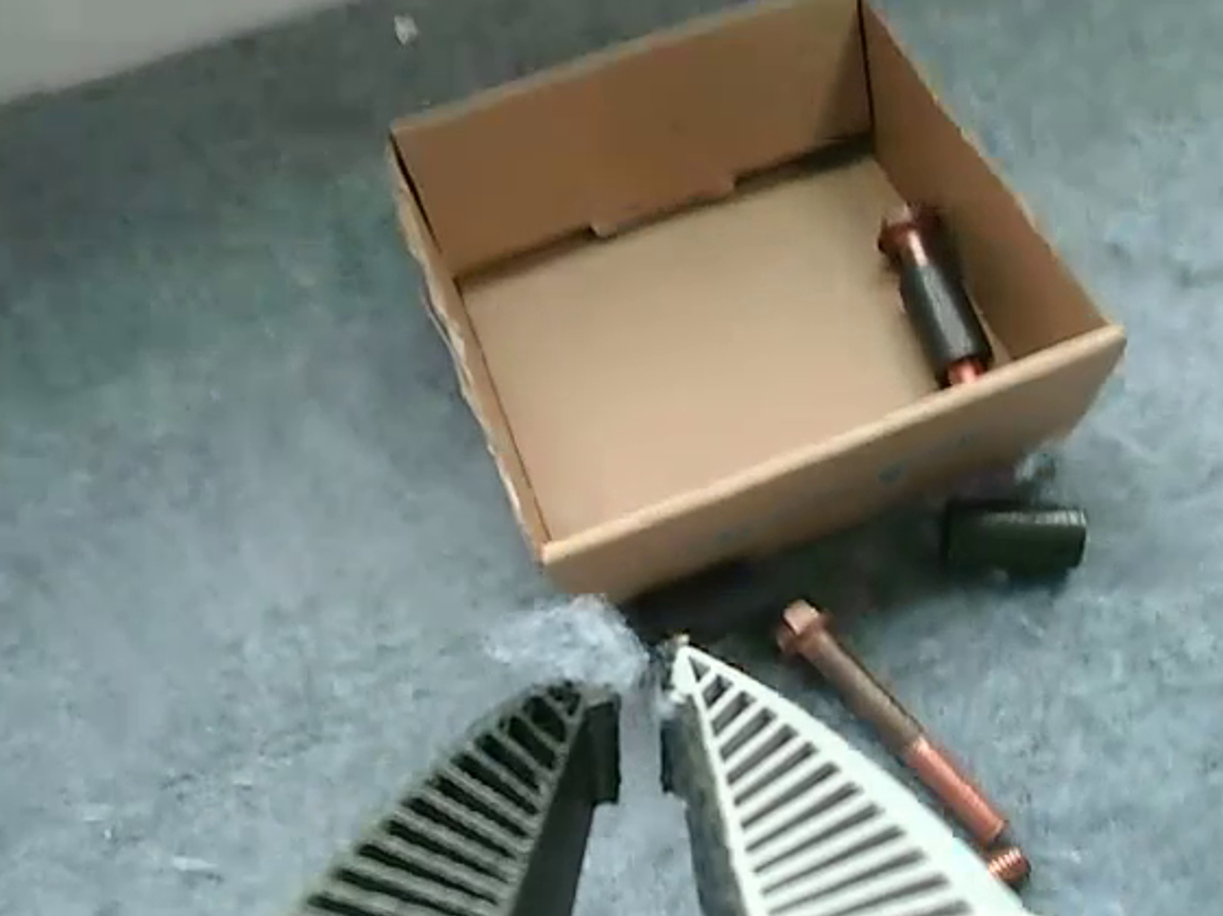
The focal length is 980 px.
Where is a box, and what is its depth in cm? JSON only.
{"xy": [827, 467], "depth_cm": 23.3}
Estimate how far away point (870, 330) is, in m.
0.303
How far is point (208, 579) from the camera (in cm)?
28.9
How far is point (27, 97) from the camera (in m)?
0.392
